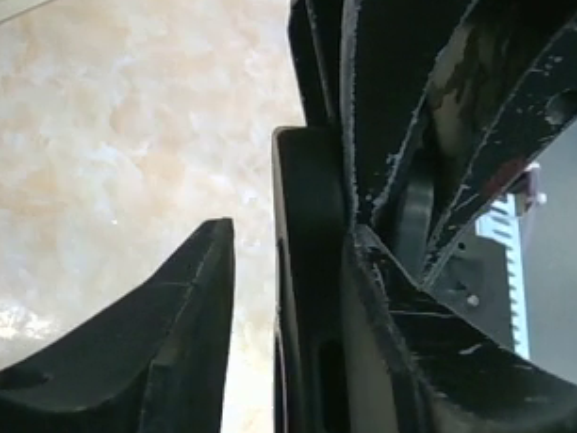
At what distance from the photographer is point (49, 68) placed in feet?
1.528

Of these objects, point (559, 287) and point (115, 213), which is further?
point (559, 287)

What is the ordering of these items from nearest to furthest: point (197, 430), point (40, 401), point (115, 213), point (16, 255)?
point (40, 401), point (197, 430), point (16, 255), point (115, 213)

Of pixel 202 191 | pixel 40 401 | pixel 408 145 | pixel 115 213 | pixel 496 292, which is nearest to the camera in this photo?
pixel 40 401

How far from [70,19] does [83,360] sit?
0.451 metres

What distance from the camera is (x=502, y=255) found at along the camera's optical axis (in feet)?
1.864

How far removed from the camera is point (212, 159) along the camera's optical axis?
1.619ft

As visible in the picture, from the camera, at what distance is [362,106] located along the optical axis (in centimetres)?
13.2

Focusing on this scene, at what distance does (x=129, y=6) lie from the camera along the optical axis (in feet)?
1.691

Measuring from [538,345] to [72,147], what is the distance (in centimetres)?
35.7

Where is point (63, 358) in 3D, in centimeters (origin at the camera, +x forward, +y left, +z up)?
(8.2, 2.5, -1.6)

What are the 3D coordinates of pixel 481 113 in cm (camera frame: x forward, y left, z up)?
(13.6, -3.6, 1.9)

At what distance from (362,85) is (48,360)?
7.2 cm

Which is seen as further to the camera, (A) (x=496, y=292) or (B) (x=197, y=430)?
(A) (x=496, y=292)

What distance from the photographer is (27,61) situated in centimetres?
46.0

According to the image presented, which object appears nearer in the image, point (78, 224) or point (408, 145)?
point (408, 145)

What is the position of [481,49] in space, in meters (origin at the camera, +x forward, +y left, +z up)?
(0.136, -0.036, 0.031)

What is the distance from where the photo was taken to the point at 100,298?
421mm

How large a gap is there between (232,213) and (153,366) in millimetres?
404

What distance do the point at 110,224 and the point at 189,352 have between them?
1.198ft

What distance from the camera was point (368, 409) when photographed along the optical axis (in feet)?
0.299

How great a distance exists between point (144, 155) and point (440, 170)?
34.4 centimetres

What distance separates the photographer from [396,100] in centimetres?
13.0
